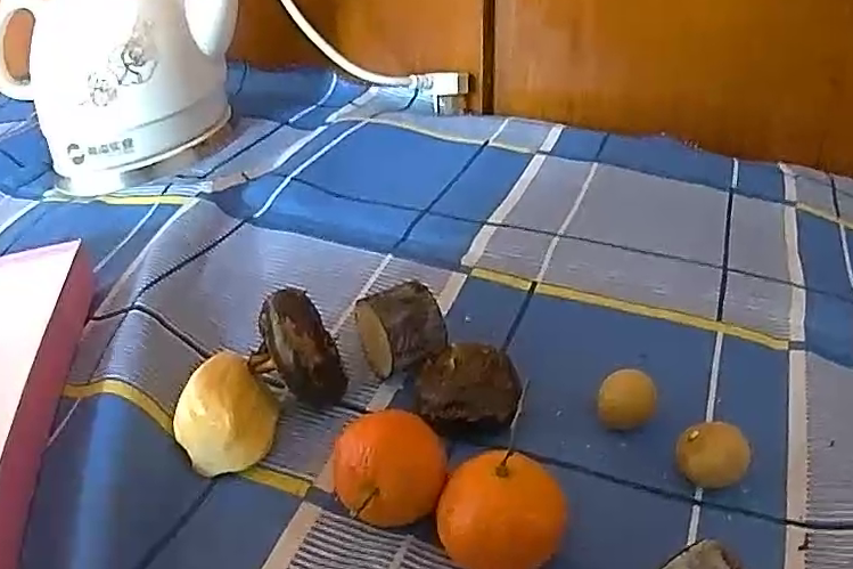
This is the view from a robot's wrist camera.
Q: In the camera image, is it false that the orange located at column 388, row 462 isn't on the small tan fruit located at column 711, row 452's left?
A: yes
Q: Which piece, right or left, would the orange located at column 388, row 462 land in if the picture were sliced top to bottom at a point between the small tan fruit located at column 711, row 452 and the orange located at column 388, row 462?
A: left
